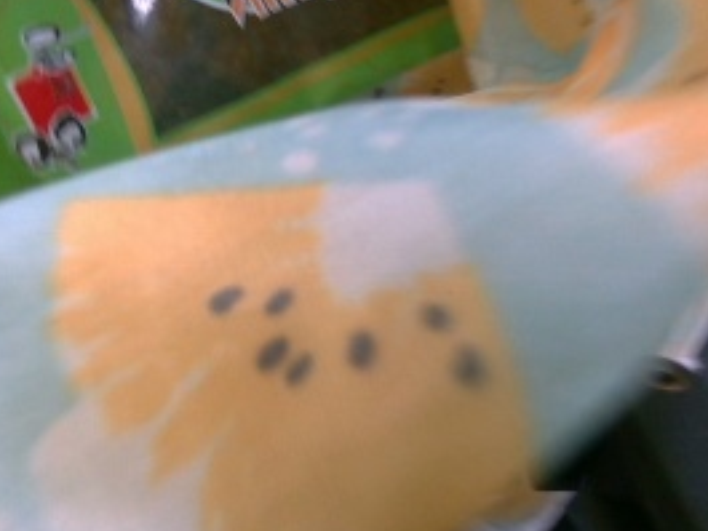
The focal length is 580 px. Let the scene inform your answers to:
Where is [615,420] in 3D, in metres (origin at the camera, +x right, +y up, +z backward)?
(0.030, -0.017, -0.066)

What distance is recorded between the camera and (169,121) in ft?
0.442

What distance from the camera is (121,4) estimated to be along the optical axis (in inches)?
4.74

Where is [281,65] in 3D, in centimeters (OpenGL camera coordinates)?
(-1.8, 5.0, -14.1)

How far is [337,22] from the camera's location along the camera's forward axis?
0.139 metres

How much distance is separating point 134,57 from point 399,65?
0.210 feet

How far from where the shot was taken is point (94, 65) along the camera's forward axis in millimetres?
125

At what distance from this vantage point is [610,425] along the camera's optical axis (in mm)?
66

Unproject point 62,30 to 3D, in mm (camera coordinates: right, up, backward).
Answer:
(-61, 49, -118)

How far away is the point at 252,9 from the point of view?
5.15 inches

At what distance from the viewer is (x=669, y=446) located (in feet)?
0.203

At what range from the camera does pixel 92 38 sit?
0.121 m

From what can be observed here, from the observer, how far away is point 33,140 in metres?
0.125
